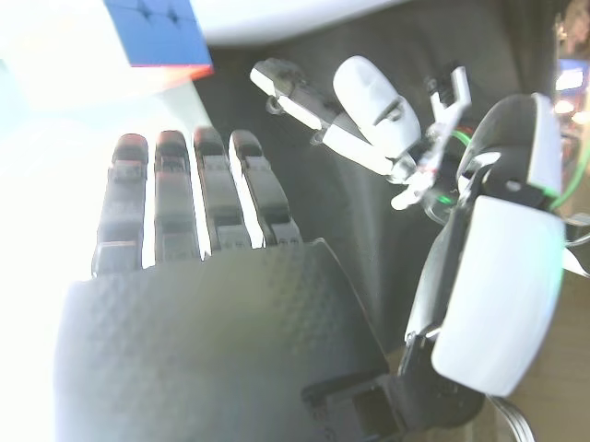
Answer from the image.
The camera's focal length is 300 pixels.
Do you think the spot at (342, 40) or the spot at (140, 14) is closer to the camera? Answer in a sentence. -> It's the spot at (140, 14).
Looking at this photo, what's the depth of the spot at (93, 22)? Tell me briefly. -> Close to 6.4 inches.
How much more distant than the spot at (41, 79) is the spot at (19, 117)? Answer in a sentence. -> My estimate is 4.7 inches.
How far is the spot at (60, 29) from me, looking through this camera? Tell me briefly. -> 6.7 inches.
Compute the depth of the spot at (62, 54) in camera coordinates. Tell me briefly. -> Approximately 7.1 inches.
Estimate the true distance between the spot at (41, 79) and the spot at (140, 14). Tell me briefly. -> Estimated: 3.4 inches.
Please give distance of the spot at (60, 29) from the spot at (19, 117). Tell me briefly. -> Best guess: 8.6 inches.
